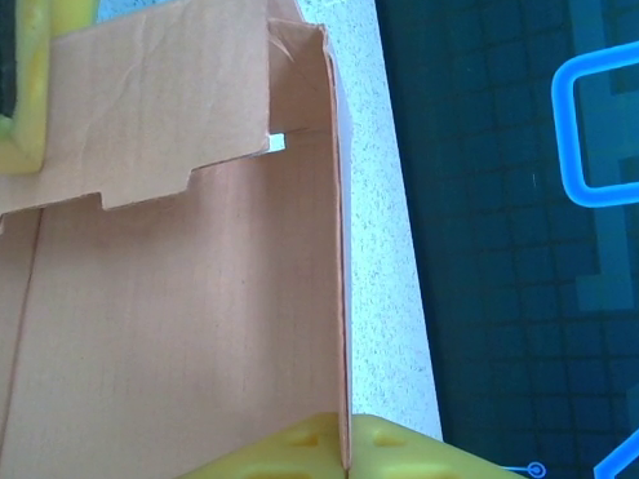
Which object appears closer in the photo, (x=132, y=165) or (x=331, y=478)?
(x=331, y=478)

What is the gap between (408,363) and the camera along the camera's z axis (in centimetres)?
44.5

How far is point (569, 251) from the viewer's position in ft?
1.497

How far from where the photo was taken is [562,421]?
480 mm

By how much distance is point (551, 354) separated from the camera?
18.73 inches

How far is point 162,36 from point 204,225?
5.0cm

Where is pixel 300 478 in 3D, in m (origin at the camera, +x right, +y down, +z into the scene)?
(-0.003, 0.033, 0.070)

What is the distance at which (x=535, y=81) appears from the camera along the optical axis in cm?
44.9

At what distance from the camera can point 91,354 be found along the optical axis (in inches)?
5.09

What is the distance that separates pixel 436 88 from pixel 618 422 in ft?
1.189

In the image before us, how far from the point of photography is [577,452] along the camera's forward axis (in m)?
0.478

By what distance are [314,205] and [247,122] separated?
1.63 inches

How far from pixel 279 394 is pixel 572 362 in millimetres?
440

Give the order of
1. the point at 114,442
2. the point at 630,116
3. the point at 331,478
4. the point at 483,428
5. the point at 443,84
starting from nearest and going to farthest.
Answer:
the point at 331,478 < the point at 114,442 < the point at 630,116 < the point at 443,84 < the point at 483,428

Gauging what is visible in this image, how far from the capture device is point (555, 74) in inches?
17.36

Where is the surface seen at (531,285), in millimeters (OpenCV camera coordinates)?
(204, 45, 476)

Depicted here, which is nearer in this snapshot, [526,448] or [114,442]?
[114,442]

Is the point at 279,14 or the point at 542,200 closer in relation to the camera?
the point at 279,14

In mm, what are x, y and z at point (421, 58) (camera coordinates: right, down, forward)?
(99, -175, 489)

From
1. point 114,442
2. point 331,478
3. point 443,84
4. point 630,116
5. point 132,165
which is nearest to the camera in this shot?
point 331,478

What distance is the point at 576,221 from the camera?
1.479ft

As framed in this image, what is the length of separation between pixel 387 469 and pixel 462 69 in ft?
1.527

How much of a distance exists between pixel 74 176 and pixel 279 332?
56 mm
